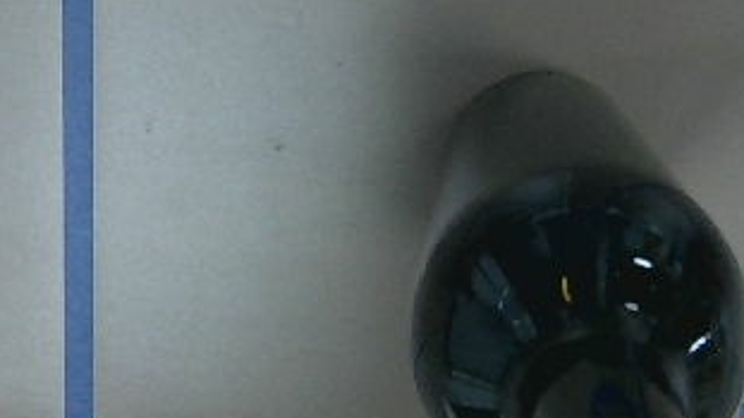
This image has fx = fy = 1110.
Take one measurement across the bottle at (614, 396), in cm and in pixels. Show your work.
Real size ≈ 6.5 cm
Opposite edges: (425, 403), (741, 392)
Apparent size = √((741 - 425)² + (403 - 392)²) = 316 px
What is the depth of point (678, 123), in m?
0.376
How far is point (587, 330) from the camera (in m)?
0.203
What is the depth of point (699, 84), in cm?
37.3
